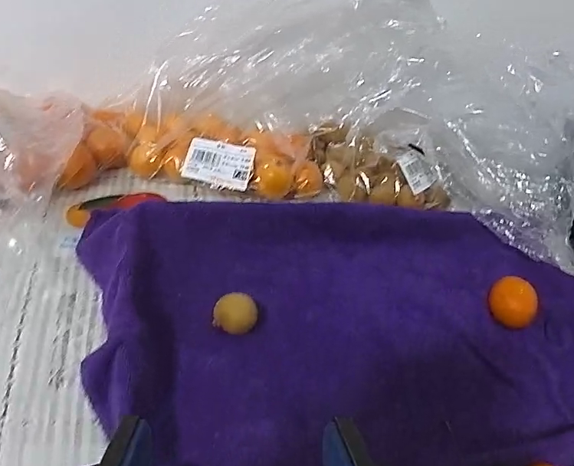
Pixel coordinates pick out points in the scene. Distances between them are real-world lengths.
The distance from pixel (306, 395) to pixel (92, 312) is 5.7 in.
Of pixel (224, 281) and pixel (358, 194), the camera is farther from pixel (358, 194).
In the real scene, pixel (358, 194) and pixel (497, 13) are separated by 11.2 in, point to point.
Between pixel (468, 37) and pixel (92, 312), the lens is nearest to pixel (92, 312).
